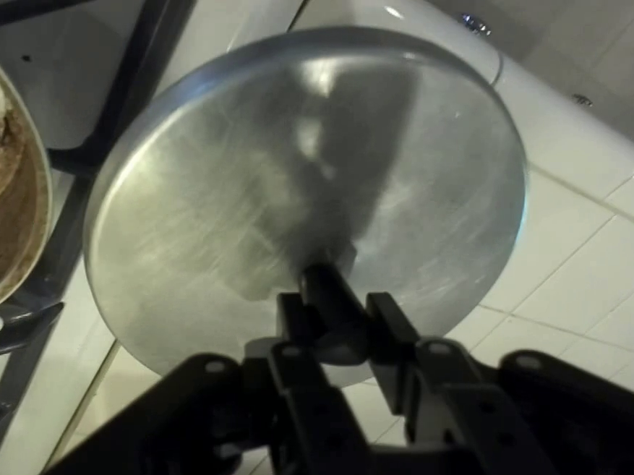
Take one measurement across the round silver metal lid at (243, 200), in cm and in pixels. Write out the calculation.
True size ≈ 13.6 cm
Opposite edges: (86, 223), (524, 161)
Apparent size = √((524 - 86)² + (223 - 161)²) = 442 px
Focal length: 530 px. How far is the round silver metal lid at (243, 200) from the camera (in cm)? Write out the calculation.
Depth = focal length · true size / apparent size = 530 · 13.6 / 442 = 16.3 cm
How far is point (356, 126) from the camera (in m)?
0.148
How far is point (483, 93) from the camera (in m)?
0.147
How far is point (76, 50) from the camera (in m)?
0.273
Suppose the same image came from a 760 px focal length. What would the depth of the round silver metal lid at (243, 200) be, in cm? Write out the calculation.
Depth = focal length · true size / apparent size = 760 · 13.6 / 442 = 23.4 cm
